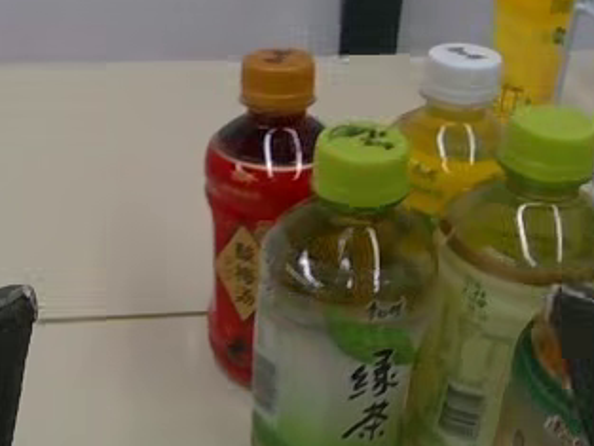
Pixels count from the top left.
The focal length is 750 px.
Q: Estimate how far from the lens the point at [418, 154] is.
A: 310mm
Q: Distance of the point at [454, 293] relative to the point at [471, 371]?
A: 33mm
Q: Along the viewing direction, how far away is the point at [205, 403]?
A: 350mm
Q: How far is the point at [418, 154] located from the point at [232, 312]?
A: 106mm
